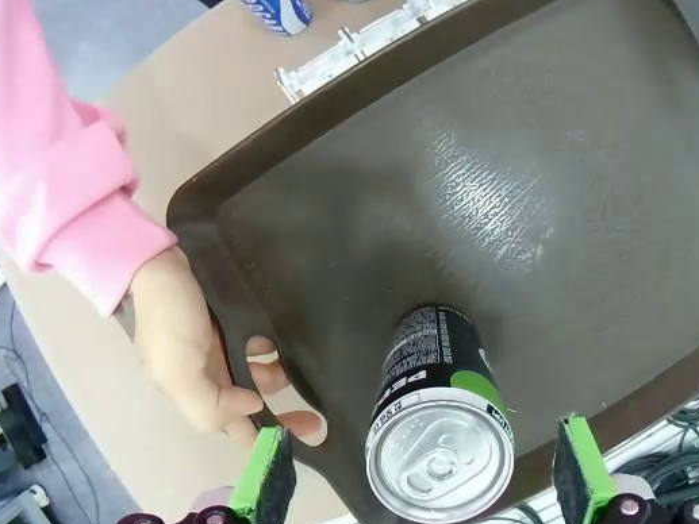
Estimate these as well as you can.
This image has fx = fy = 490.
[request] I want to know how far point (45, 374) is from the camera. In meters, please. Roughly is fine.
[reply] 1.65 meters
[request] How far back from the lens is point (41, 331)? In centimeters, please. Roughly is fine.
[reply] 58 centimeters
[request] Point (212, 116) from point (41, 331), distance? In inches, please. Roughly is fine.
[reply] 15 inches
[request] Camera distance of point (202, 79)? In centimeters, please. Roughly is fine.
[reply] 50 centimeters
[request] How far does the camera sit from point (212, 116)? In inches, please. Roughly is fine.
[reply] 20 inches
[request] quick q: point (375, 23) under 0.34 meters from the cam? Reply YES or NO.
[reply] NO
